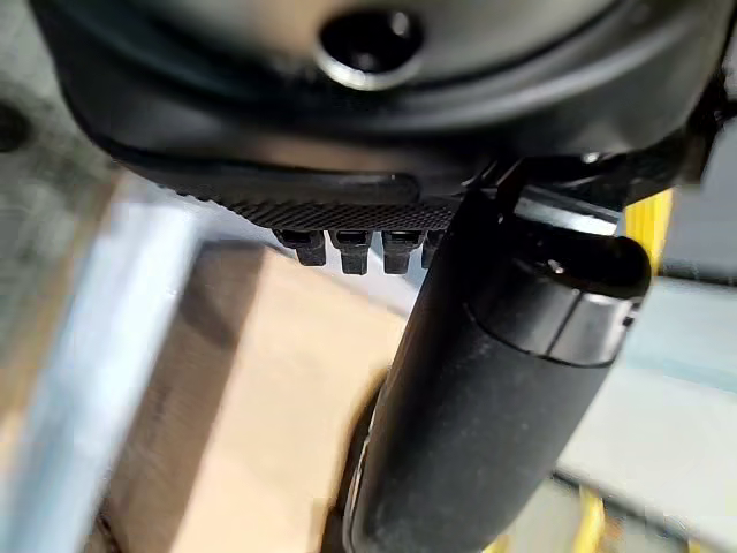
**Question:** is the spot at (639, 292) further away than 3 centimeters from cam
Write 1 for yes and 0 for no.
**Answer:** 1

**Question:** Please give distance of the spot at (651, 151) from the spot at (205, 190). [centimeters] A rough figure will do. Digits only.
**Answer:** 8

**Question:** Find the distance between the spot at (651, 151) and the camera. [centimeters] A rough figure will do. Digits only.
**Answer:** 6

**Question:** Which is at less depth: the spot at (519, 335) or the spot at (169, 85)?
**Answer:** spot at (169, 85)

